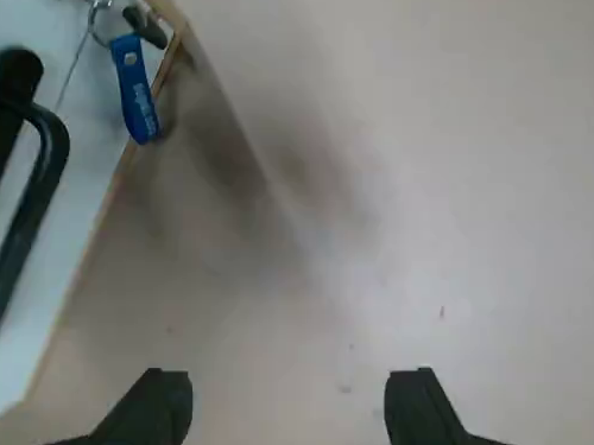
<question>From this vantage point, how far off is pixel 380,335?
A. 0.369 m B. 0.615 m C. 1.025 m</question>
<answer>A</answer>
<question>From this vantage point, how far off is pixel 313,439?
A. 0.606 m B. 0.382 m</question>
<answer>B</answer>
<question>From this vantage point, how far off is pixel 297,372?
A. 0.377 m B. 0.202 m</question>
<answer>A</answer>
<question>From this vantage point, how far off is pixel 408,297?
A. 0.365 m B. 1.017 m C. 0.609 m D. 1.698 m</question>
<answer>A</answer>
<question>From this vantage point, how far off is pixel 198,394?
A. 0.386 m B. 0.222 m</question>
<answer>A</answer>
